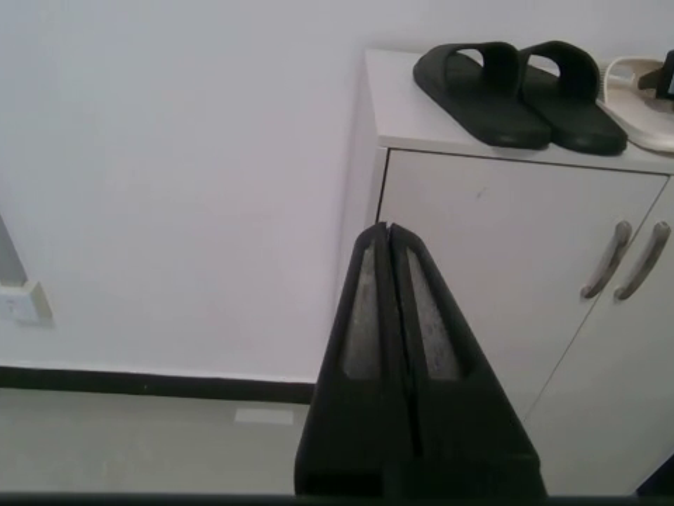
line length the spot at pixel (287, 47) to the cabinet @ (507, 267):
15.9 inches
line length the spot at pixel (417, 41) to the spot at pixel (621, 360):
19.1 inches
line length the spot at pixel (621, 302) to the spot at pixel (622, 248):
3.5 inches
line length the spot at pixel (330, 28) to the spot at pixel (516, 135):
13.4 inches
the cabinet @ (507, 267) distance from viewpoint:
17.8 inches
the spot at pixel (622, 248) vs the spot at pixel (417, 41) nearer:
the spot at pixel (622, 248)
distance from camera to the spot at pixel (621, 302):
19.3 inches
